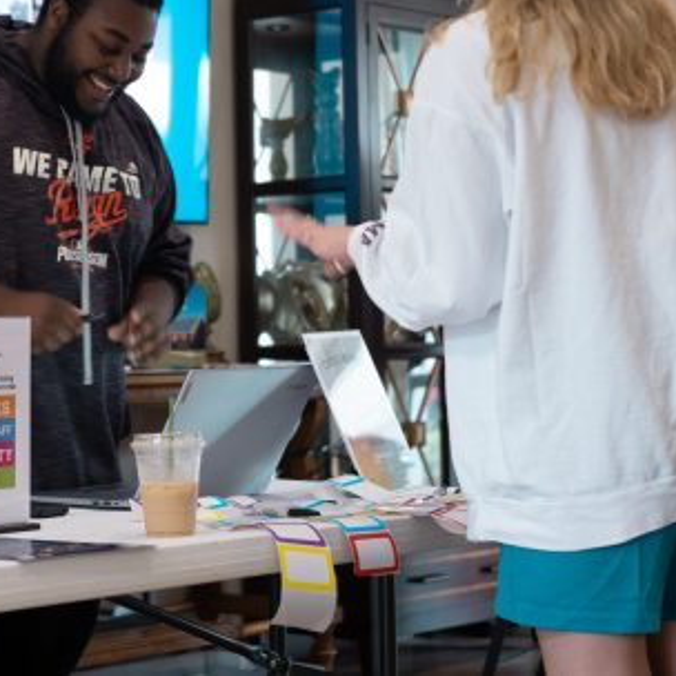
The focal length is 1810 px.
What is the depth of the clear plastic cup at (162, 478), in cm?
191.9
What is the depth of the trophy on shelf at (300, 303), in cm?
529.3
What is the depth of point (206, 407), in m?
2.27
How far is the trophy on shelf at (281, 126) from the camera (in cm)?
535.9
